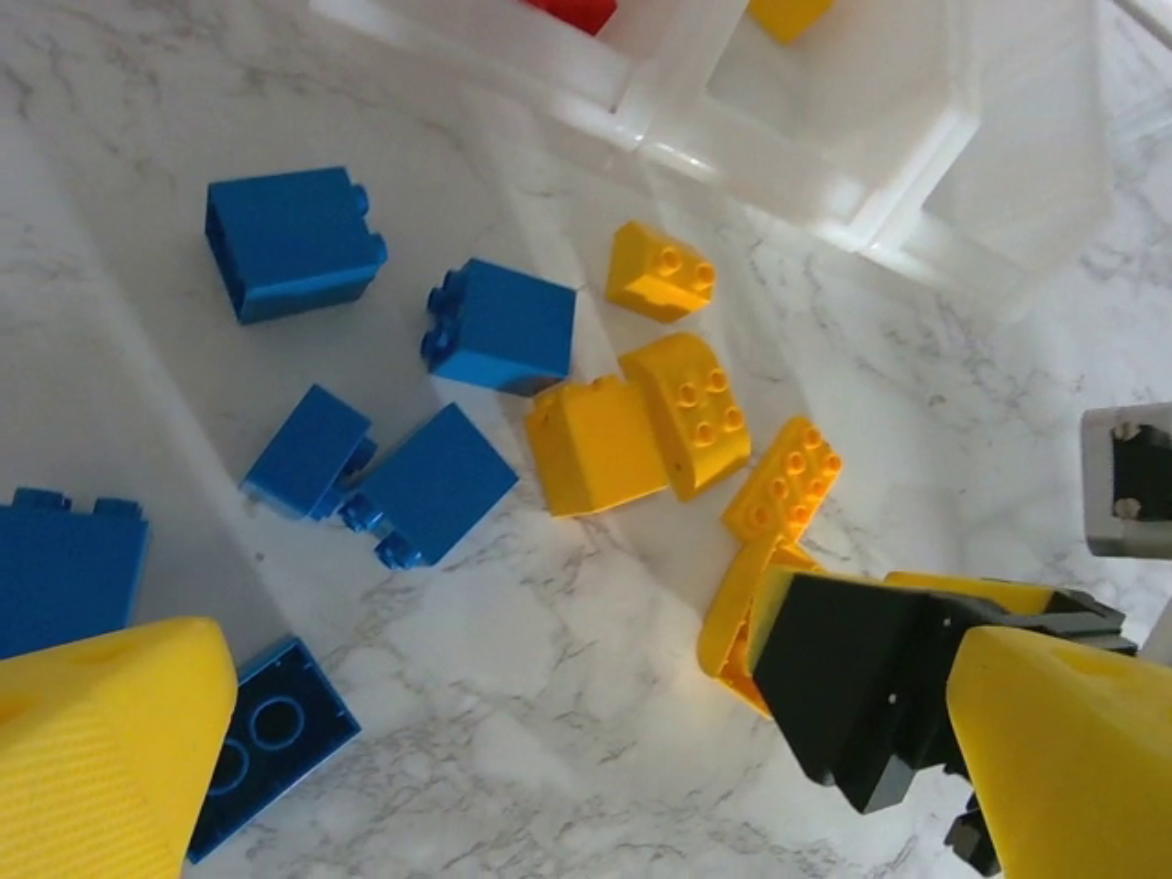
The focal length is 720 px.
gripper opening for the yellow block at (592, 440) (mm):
41
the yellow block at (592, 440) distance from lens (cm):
23.7
